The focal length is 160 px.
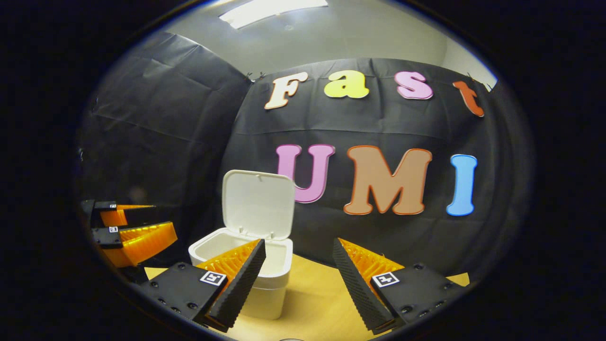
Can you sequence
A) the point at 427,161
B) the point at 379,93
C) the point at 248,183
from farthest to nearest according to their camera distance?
the point at 379,93, the point at 427,161, the point at 248,183

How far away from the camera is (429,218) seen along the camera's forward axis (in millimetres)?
444

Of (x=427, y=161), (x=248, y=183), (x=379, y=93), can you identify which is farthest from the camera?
(x=379, y=93)

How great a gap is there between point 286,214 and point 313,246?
1.400 ft

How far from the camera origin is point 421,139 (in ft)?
1.514

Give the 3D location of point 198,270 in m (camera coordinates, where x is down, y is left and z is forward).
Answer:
(0.061, 0.063, 0.069)

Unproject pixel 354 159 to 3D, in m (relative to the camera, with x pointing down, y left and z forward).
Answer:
(-0.125, -0.240, 0.614)

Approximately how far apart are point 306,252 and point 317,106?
0.842 meters

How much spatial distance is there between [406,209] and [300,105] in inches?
30.35

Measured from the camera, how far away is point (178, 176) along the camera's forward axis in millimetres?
702

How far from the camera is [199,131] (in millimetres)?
735

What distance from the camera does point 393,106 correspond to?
52.0cm

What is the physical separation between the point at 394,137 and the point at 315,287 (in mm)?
743

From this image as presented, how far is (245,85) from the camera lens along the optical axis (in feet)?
3.200

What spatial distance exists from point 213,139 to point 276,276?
0.961m

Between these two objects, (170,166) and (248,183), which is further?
(170,166)

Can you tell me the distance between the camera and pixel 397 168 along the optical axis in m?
0.525

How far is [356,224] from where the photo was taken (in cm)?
60.9

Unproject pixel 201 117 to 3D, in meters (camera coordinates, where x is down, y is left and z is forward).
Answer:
(-0.464, 0.578, 0.725)

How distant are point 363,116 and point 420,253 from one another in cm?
73.3

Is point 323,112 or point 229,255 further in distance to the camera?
point 323,112

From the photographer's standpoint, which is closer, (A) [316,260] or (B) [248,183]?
(B) [248,183]

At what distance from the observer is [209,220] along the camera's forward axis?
0.914m
